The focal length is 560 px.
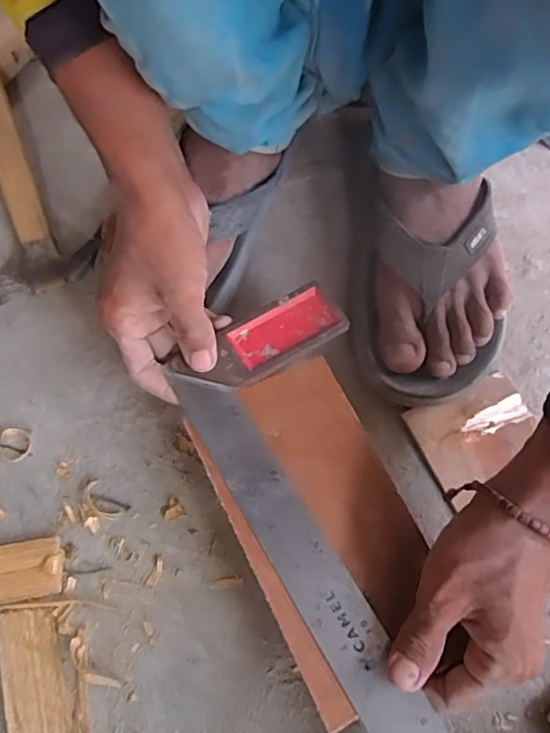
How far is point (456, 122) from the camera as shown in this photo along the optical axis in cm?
28.2

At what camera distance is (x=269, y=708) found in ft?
1.105

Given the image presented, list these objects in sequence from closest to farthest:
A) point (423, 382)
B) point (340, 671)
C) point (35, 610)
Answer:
point (340, 671) < point (35, 610) < point (423, 382)

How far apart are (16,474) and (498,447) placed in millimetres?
335

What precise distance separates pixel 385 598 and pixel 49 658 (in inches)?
8.05

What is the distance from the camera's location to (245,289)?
443 millimetres

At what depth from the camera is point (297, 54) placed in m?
0.332

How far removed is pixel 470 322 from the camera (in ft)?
1.343

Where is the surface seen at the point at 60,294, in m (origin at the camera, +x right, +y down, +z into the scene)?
(-0.168, -0.056, 0.439)

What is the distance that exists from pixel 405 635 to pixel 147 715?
0.162m

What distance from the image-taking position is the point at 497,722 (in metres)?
0.338

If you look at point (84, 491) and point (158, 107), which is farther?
point (84, 491)

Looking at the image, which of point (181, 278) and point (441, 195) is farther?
point (441, 195)

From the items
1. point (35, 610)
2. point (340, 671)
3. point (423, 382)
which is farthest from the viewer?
point (423, 382)

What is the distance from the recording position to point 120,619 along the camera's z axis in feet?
1.153

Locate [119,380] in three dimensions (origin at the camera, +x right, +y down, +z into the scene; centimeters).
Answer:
(-11.5, 1.0, 41.3)

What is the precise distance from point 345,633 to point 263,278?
10.30 inches

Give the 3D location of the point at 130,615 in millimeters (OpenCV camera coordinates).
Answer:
(-91, 157, 353)

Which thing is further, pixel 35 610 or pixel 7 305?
pixel 7 305

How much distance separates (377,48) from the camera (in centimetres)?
35.0

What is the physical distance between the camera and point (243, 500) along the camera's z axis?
34.0 cm

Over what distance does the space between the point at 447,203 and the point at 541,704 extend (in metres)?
0.328

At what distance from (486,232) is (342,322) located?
0.430 ft
